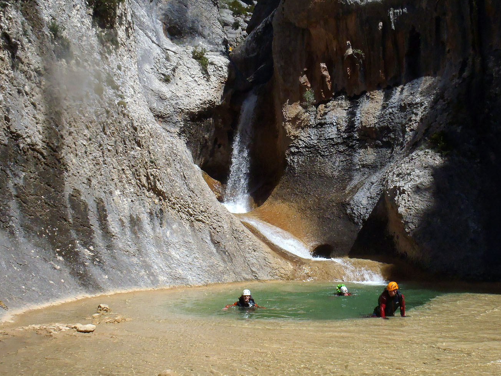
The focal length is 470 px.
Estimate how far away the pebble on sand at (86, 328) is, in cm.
543.4
